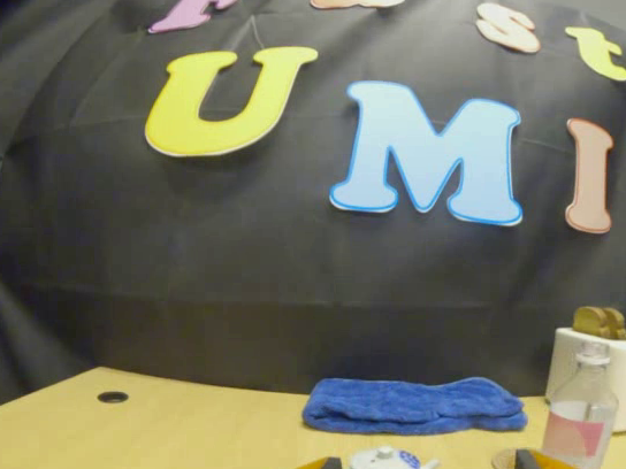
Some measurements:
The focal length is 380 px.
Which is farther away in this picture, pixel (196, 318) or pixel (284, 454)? pixel (196, 318)
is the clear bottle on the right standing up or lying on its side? standing up
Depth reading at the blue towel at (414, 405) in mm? 516
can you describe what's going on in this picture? a light wooden table stands in front of a dark cloth backdrop decorated with big colourful letters. on the table there's some blue fabric, a bottle with a pinkish label, a toaster-like white item with bread in the top, and part of a white and blue ceramic object near the bottom edge. the tips of what look like orange gripper fingers poke in at the bottom.
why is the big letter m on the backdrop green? the m is actually light blue with a darker blue edge, not green.
